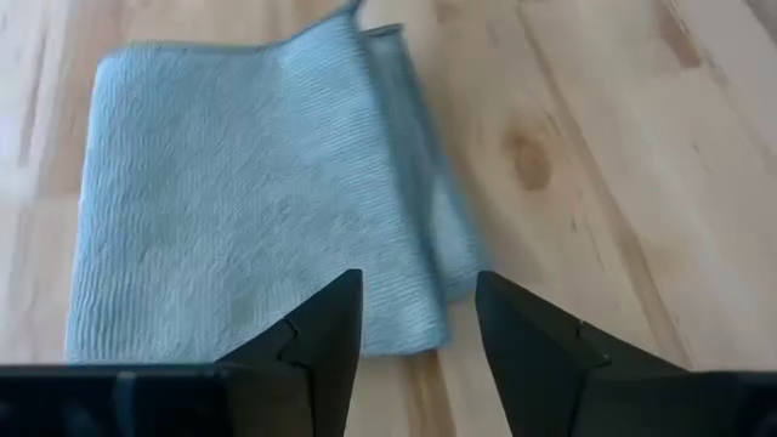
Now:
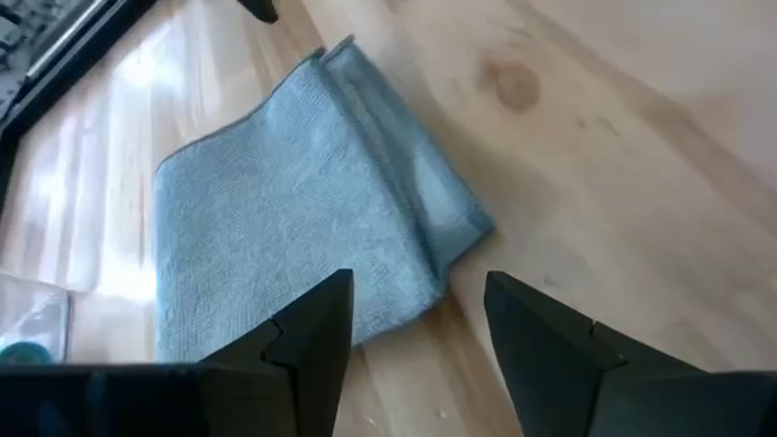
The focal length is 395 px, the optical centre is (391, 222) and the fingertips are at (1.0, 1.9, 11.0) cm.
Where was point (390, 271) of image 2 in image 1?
[397, 298]
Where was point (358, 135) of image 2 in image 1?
[387, 140]
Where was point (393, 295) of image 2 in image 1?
[398, 324]
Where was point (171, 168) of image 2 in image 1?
[144, 59]
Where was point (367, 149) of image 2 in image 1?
[393, 159]
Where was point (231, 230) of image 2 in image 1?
[206, 174]
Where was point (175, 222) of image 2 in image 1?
[133, 131]
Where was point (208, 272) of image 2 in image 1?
[167, 215]
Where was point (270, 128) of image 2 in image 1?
[282, 77]
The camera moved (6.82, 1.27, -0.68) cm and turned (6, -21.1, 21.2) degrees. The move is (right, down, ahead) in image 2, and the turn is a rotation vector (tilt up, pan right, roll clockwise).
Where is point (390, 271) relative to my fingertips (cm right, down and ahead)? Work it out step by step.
Same point in image 1: (397, 298)
Lens distortion: small
Without the rotation = (397, 298) rotated by (-6, 21.1, -21.2) degrees = (589, 313)
Disparity in x = 589 − 390 = 199 px
Pixels from centre = 589 − 391 = 198 px
Depth = (focal length × move right − pixels from centre × move ahead) / disparity = (395 × 6.82 − 198 × (-0.68)) / 199 = (2693.9 − (-134.64)) / 199 = 2828.54 / 199 = 14.2 cm
Right of the camera = (x − centre x) × depth / focal length = (390 − 391) × 14.2 / 395 = 0.0 cm
Down from the camera = (y − centre y) × depth / focal length = (271 − 222) × 14.2 / 395 = 1.8 cm
From the fingertips = (right, down, depth) − fingertips = (0.0, 1.8, 14.2) − (1.0, 1.9, 11.0) = (-1.0, -0.1, 3.2) cm
Between the fingers? no
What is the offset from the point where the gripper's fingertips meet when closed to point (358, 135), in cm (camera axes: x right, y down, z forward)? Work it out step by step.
Same point in image 1: (387, 140)
Lens distortion: small
Without the rotation = (387, 140) rotated by (-6, 21.1, -21.2) degrees = (510, 158)
Disparity in x = 510 − 358 = 152 px
Pixels from centre = 510 − 391 = 119 px
Depth = (focal length × move right − pixels from centre × move ahead) / disparity = (395 × 6.82 − 119 × (-0.68)) / 152 = (2693.9 − (-80.92)) / 152 = 2774.82 / 152 = 18.3 cm
Right of the camera = (x − centre x) × depth / focal length = (358 − 391) × 18.3 / 395 = -1.5 cm
Down from the camera = (y − centre y) × depth / focal length = (135 − 222) × 18.3 / 395 = -4.0 cm
From the fingertips = (right, down, depth) − fingertips = (-1.5, -4.0, 18.3) − (1.0, 1.9, 11.0) = (-2.5, -5.9, 7.3) cm
Between the fingers? no
